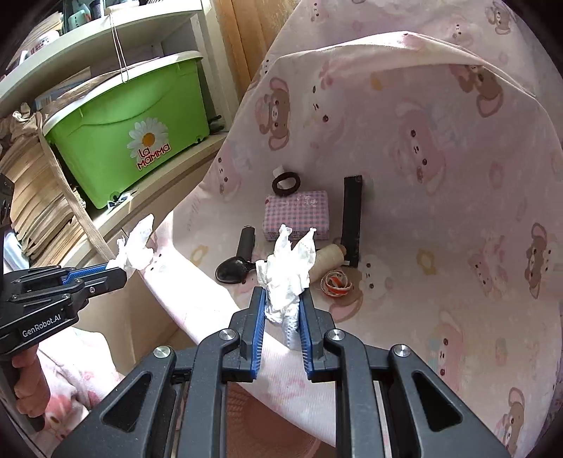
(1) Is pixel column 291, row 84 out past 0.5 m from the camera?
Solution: no
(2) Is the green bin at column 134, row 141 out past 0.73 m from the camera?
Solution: no
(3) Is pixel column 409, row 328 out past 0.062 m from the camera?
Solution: yes
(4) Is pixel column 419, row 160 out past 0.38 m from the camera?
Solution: no
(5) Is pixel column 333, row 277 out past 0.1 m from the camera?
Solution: yes
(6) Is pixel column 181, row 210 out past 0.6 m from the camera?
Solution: no
